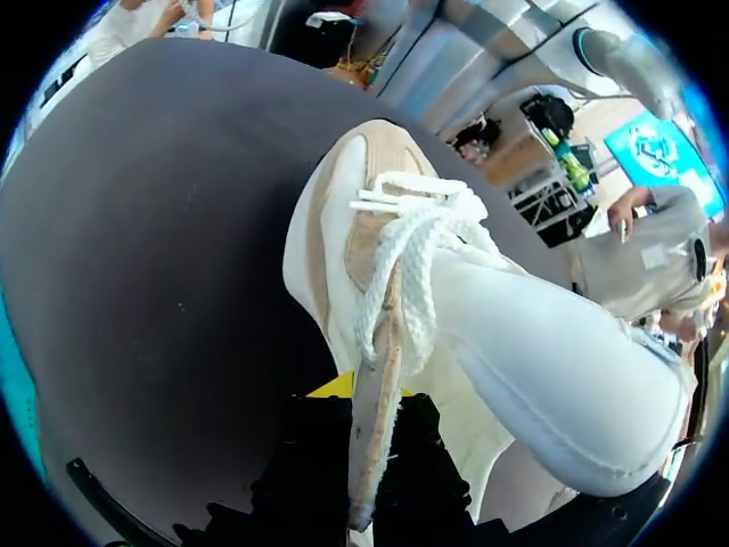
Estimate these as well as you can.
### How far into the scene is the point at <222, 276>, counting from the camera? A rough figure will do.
18 centimetres.

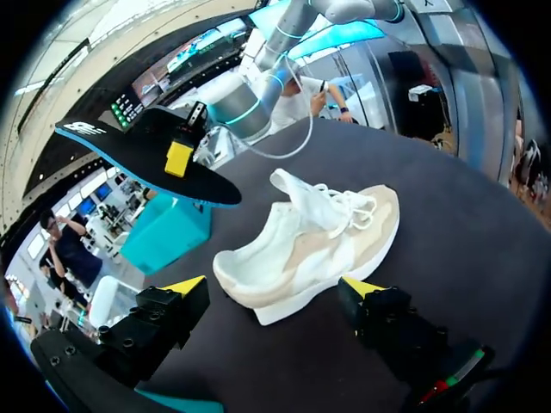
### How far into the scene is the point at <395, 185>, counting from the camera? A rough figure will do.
31 centimetres.

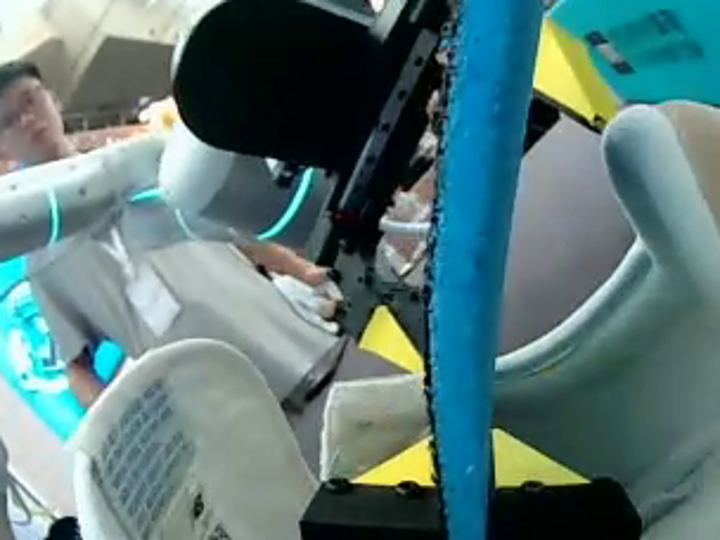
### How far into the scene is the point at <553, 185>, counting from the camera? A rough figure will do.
52 centimetres.

